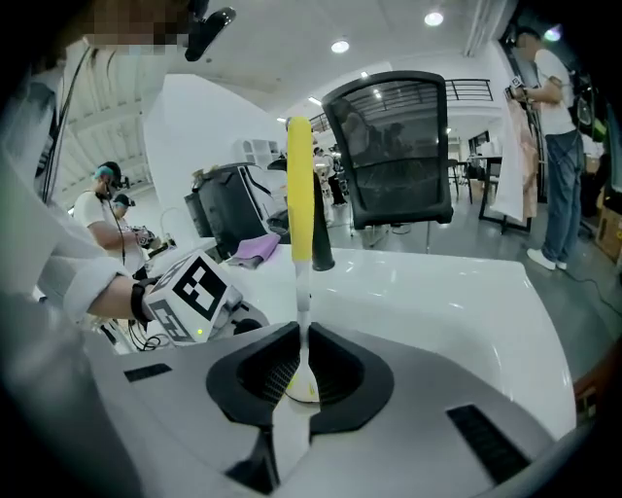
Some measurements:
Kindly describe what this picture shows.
A wide-angle view from a gripper shows a yellow-handled utensil upright in front of a glossy white table, with a mesh-backed chair and several people in a bright indoor workspace.

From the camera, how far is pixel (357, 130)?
0.482m

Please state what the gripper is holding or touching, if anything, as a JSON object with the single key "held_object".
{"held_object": "utensil with a yellow handle"}

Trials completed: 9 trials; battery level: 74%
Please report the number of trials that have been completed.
9 trials

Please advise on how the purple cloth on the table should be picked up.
Pinch a raised fold of the cloth gently and lift it straight up.

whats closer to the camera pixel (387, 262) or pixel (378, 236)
pixel (387, 262)

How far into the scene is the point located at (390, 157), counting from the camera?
0.511m

